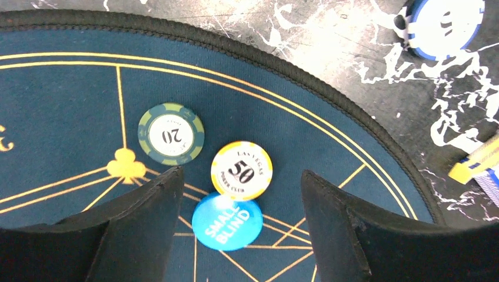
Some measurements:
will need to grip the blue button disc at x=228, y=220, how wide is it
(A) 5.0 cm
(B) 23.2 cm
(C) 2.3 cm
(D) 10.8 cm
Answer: (A) 5.0 cm
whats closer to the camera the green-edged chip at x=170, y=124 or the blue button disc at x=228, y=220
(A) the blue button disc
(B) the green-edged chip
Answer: (B) the green-edged chip
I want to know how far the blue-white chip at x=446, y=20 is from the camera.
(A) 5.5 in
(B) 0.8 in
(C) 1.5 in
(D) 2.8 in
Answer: (A) 5.5 in
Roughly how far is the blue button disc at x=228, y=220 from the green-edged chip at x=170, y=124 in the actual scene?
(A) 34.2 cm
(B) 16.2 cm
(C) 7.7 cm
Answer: (C) 7.7 cm
